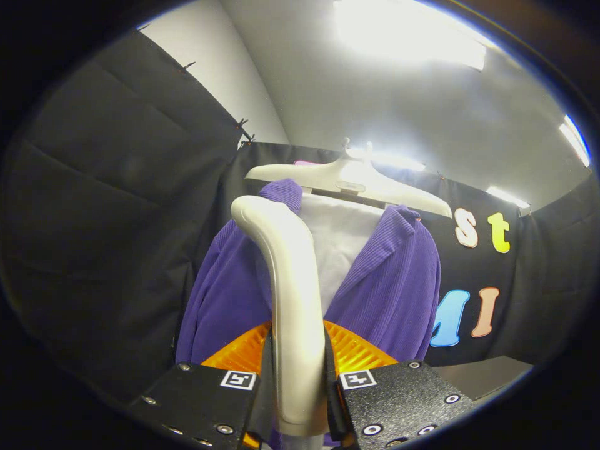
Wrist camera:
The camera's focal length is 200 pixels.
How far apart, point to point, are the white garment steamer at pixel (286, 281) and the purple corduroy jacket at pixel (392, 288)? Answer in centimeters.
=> Somewhere around 16.7 cm.
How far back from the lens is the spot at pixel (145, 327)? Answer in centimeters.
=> Roughly 50.8 cm.
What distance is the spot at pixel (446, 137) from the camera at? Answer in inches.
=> Maybe 76.8 in.
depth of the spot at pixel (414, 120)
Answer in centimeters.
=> Roughly 196.2 cm.
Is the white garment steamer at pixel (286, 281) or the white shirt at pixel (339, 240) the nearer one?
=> Closer: the white garment steamer
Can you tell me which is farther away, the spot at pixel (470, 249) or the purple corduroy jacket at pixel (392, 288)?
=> The spot at pixel (470, 249) is deeper.
